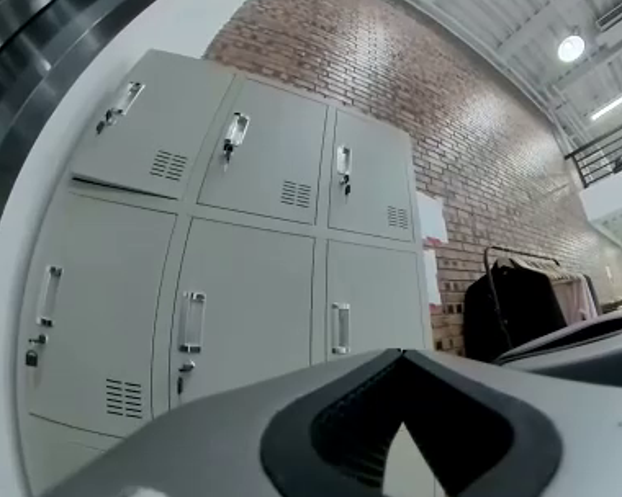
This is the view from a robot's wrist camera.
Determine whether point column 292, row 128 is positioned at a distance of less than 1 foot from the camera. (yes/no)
No.
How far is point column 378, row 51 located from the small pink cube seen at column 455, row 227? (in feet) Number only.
Not in this picture.
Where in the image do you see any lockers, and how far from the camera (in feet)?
column 218, row 288, 1.6 feet
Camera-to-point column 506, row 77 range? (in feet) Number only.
9.6
